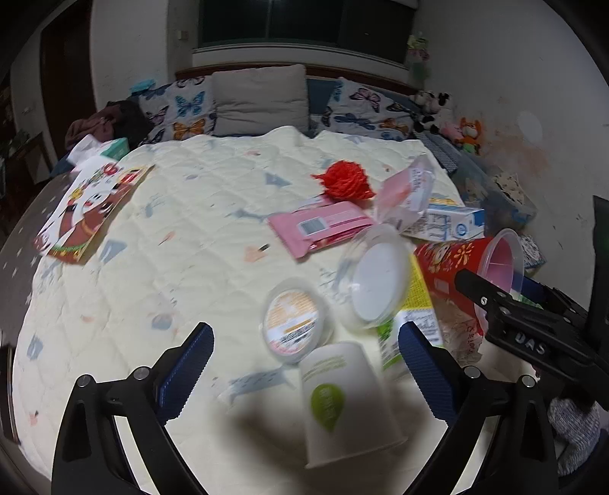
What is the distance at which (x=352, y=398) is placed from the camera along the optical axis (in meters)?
0.121

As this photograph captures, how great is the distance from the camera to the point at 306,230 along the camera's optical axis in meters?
0.262

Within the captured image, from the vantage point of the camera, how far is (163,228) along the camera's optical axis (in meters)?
0.279

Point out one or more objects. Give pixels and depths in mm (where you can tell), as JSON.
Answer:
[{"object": "cream quilt", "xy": [171, 236], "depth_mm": 271}, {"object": "pink packet", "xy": [324, 225], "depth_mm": 267}, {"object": "white paper cup", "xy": [343, 404], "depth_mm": 118}, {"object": "picture book", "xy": [88, 209]}, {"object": "clear lid", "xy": [377, 282]}, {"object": "orange-lidded tub", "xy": [295, 320], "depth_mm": 186}]

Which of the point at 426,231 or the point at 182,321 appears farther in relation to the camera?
the point at 426,231

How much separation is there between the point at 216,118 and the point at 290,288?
4.902 feet

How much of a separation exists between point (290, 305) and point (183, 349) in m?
0.116

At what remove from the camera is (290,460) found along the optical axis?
133mm

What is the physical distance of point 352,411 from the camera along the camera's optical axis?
0.114 metres

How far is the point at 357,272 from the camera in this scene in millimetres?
238

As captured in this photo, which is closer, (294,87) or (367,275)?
(367,275)

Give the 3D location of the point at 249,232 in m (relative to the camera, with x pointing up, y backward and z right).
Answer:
(0.032, -0.282, -0.067)

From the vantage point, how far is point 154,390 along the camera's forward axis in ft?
0.189

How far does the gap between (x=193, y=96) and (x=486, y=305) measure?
1652 millimetres

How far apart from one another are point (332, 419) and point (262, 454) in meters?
0.081

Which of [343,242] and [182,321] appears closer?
[182,321]

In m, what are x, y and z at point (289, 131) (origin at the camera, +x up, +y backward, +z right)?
(0.285, -0.468, -0.031)

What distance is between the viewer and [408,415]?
160 millimetres
